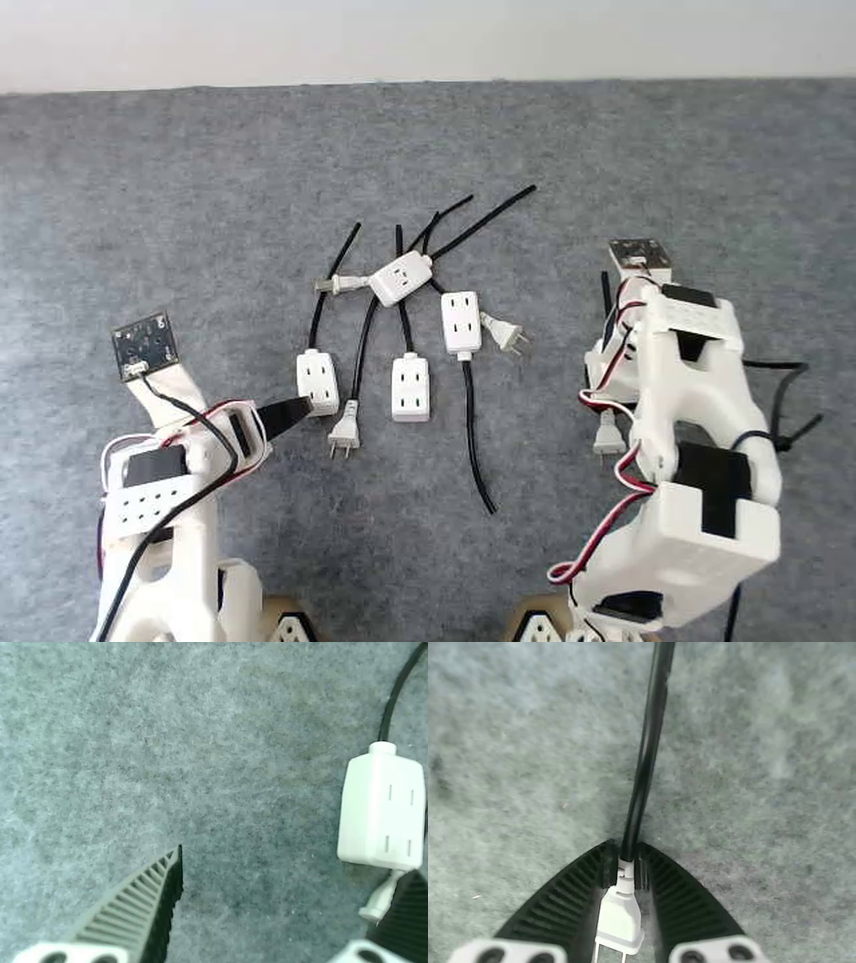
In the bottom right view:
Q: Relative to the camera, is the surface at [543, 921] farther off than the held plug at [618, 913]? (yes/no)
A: no
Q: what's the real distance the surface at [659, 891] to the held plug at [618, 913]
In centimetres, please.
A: about 3.4 centimeters
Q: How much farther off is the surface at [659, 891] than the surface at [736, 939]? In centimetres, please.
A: about 2.2 centimeters
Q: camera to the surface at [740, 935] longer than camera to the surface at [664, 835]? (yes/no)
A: no
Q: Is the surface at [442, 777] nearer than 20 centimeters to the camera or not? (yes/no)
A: yes
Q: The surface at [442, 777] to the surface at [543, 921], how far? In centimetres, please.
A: about 6.7 centimeters
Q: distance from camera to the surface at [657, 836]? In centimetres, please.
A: about 11.9 centimeters
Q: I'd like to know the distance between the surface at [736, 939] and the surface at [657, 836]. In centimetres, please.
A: about 5.0 centimeters
